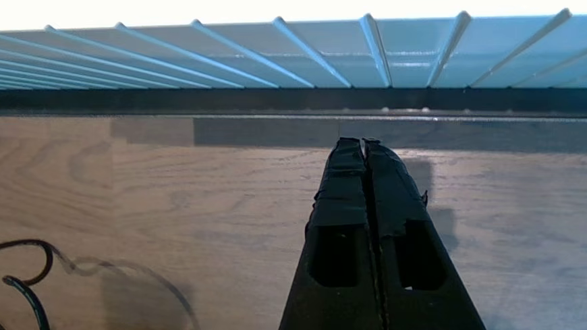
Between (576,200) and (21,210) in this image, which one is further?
(21,210)

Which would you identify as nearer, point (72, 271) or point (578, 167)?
point (578, 167)

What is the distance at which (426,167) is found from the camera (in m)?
0.507

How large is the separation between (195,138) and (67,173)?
0.665ft

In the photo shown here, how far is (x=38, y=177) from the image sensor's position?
2.105 ft

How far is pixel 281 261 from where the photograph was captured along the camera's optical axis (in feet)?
1.847

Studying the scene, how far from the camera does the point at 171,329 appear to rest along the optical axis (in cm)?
61.1

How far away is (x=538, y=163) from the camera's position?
1.562ft

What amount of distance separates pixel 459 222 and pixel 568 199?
0.402ft

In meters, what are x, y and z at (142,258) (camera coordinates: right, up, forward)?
(-0.209, -0.129, 0.613)

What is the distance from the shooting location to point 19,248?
66.0cm

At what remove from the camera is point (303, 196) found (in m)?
0.549

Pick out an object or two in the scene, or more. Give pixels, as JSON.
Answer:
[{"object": "dark handle bar", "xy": [292, 103]}]

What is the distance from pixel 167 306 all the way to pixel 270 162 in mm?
252

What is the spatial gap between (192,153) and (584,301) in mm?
511

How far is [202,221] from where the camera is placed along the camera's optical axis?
58.6cm

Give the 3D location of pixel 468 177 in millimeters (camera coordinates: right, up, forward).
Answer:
(205, -14, 496)
